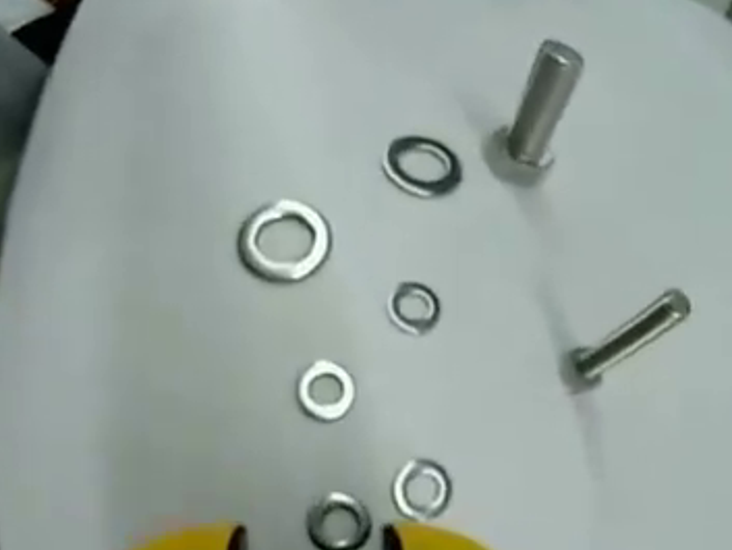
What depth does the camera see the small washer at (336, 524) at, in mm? Approximately 116mm.
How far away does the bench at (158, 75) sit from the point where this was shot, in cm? The depth is 21.7cm.
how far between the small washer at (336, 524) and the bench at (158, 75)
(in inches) I get 9.6in.
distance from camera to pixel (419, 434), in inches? Depth: 5.2in.
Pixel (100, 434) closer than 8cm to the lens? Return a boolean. False
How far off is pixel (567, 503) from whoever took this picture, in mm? Maybe 125mm.
